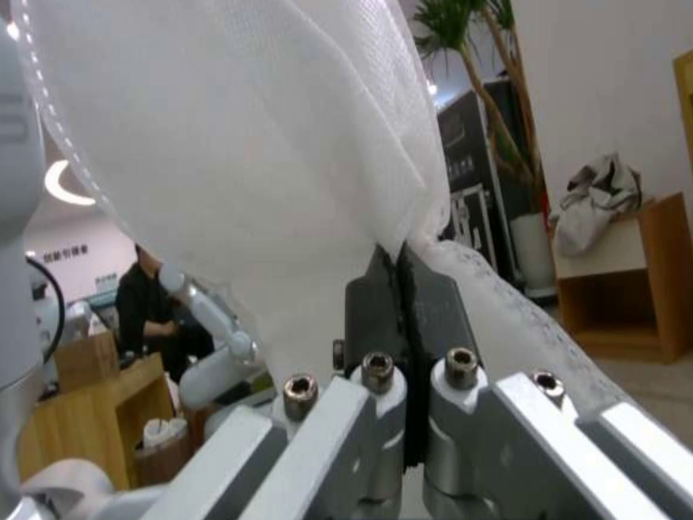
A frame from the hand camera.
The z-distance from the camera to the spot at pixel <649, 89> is 5.4 feet.
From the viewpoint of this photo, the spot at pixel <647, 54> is 5.4 feet away.
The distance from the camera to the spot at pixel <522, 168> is 8.9 feet.
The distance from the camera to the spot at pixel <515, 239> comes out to 8.9 feet.
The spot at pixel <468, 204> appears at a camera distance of 8.6 feet.
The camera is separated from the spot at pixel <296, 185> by 0.5 feet.
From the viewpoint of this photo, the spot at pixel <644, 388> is 4.1 feet away.
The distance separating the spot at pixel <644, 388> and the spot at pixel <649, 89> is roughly 3.4 feet.
